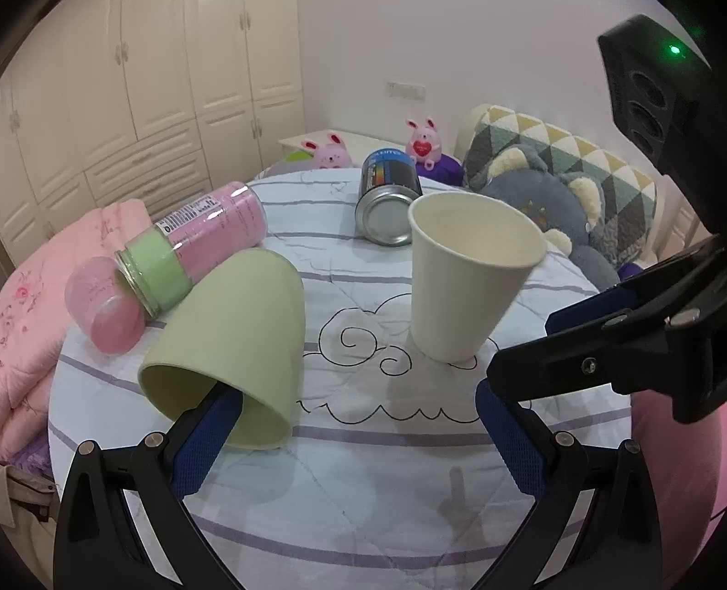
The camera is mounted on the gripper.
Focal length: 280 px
range to point (458, 176) (m):
0.842
depth reading for point (472, 516) (m):
0.101
depth reading for point (131, 406) (m):
0.134
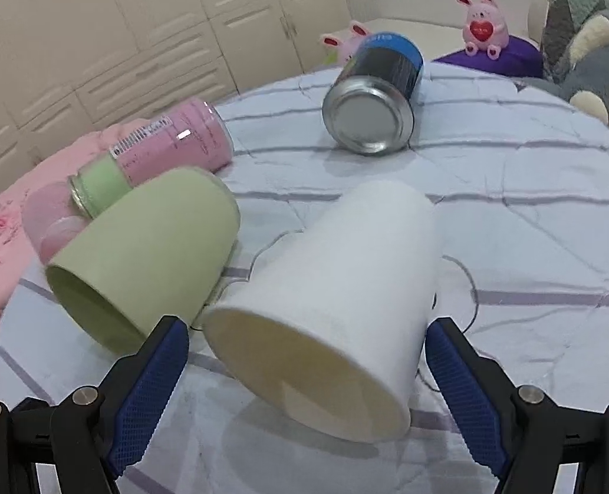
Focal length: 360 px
range to point (223, 258) (m):
0.199
depth reading for point (86, 175) (m):
0.244
depth reading for point (50, 26) (m):
1.223
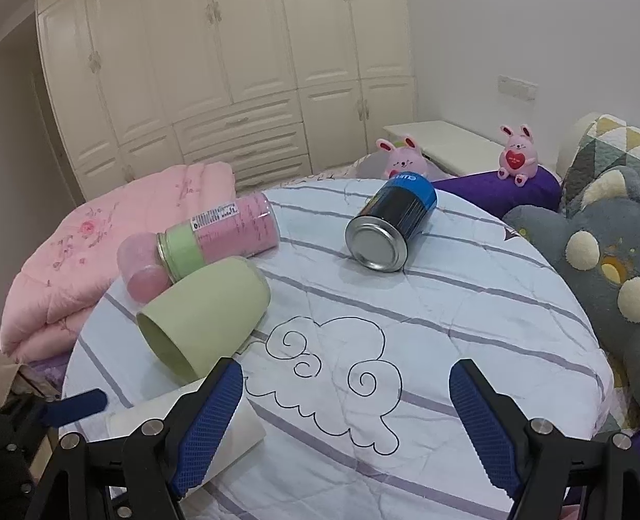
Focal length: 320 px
range to point (220, 190) (m):
1.238
depth reading for point (218, 92) (m):
1.651
depth reading for point (340, 414) (m):
0.196
